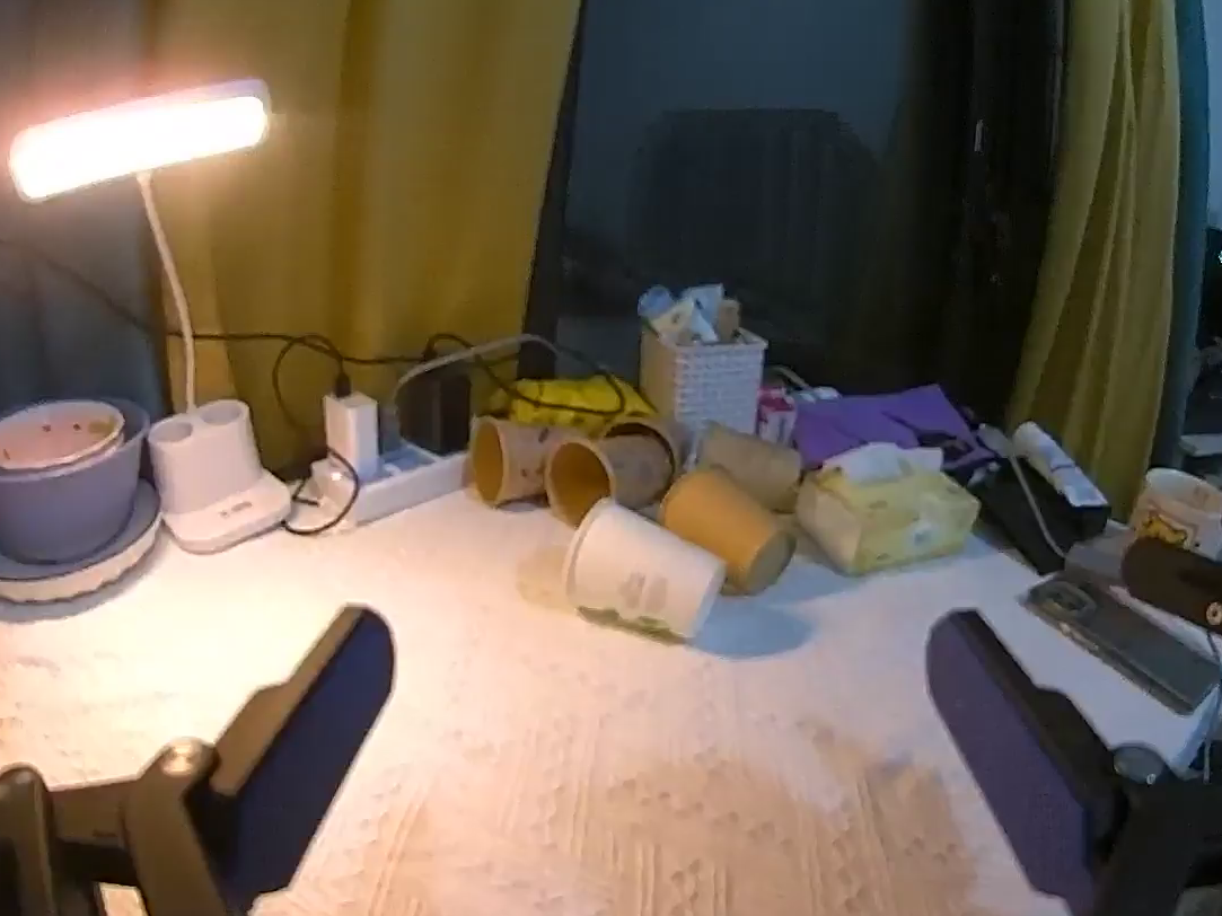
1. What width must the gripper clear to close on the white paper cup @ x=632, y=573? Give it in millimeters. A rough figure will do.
62
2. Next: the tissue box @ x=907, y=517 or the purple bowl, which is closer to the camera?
purple bowl
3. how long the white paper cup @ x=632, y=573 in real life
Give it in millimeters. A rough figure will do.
91
